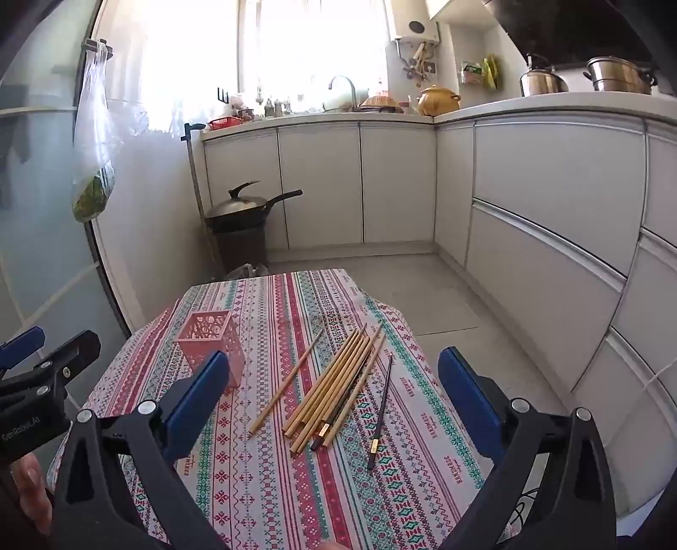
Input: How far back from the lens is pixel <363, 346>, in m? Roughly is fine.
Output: 0.43m
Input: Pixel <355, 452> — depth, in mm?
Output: 262mm
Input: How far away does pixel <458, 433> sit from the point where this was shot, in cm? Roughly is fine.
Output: 26cm
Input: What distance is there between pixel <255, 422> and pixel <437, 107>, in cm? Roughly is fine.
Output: 141cm
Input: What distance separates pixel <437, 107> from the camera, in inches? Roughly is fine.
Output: 40in
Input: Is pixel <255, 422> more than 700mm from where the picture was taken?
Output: no
